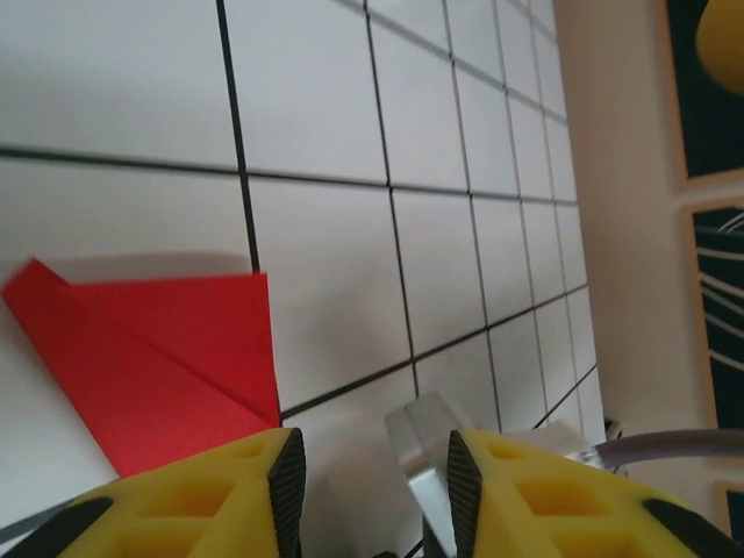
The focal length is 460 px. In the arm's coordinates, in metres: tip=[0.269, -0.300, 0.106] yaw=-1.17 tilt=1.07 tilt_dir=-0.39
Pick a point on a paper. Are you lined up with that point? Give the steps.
Paper: pixel (152, 362)
Going straight down, the gripper lands at: (156, 421)
Offset right in the picture ≈ -0.004 m
Offset up in the picture ≈ 0.019 m
Picture right, in the arm's axes = (cos(yaw), sin(yaw)) = (cos(-1.17), sin(-1.17)) = (0.390, -0.921)
Picture up, in the arm's axes = (-sin(yaw), cos(yaw)) = (0.921, 0.390)
Move = offset right · picture right + offset up · picture up = -0.004 · (0.390, -0.921) + 0.019 · (0.921, 0.390) = (0.016, 0.011) m
New position = tip + move = (0.269, -0.300) + (0.016, 0.011) = (0.285, -0.289) m
Distance to move = √(0.016² + 0.011²) = 0.019 m
Lined up (within 0.02 m)? 0.019 < 0.02, so yes
